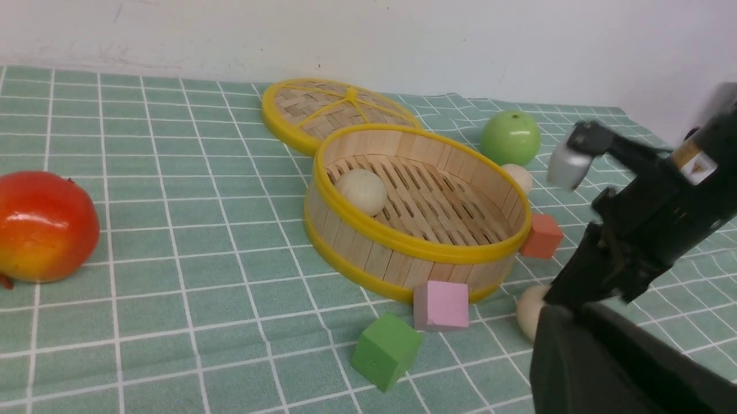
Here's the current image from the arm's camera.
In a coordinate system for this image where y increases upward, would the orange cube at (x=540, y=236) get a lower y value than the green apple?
Yes.
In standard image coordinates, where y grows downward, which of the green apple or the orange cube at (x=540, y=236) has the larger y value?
The orange cube.
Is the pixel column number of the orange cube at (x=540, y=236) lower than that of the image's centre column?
No.
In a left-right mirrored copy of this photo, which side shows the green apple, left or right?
Left.
